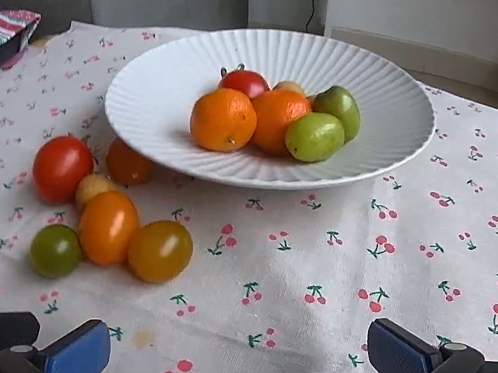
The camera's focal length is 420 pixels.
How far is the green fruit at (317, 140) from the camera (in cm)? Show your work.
Real size ≈ 2.7 cm
Edge pixels: (301, 116), (328, 156)
Size in the image = √((328 - 301)² + (156 - 116)²) = 48 px
Depth = focal length · real size / size in the image = 420 · 2.7 / 48 = 23.6 cm
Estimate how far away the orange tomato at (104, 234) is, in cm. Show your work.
Real size ≈ 3.7 cm
Edge pixels: (94, 262), (120, 192)
Size in the image = √((120 - 94)² + (262 - 192)²) = 75 px
Depth = focal length · real size / size in the image = 420 · 3.7 / 75 = 20.7 cm
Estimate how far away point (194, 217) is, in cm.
23.3
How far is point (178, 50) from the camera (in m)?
0.31
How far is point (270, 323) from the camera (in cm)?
18.4
